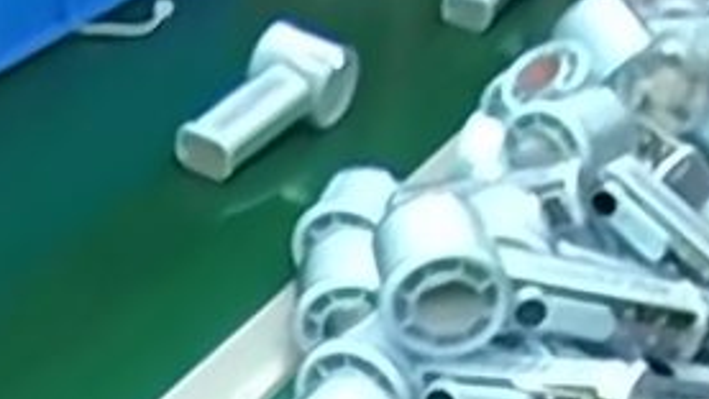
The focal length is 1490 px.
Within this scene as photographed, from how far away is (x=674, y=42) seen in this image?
3.075ft

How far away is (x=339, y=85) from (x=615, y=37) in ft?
0.60

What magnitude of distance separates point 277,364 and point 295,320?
2.6 centimetres

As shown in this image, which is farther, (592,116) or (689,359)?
(592,116)

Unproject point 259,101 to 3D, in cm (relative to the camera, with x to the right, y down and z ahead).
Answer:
(-6.1, -6.3, 96.0)

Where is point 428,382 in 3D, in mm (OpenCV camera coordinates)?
(34, 84, 687)

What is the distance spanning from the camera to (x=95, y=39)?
3.714 feet

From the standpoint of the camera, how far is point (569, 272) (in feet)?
2.40

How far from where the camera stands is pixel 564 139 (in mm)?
839

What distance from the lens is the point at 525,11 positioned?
139.7 cm

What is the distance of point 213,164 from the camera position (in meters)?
0.96

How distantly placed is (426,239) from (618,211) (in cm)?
16.6

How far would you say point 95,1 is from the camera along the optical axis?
1.12 metres

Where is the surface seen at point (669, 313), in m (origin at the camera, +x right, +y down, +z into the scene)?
(0.149, 0.055, 0.725)

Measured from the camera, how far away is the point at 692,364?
73.5cm

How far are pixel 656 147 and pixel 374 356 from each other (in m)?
0.27

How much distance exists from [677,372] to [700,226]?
0.355 ft

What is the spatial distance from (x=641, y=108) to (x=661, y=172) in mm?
99

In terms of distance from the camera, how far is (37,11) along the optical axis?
106.0 centimetres
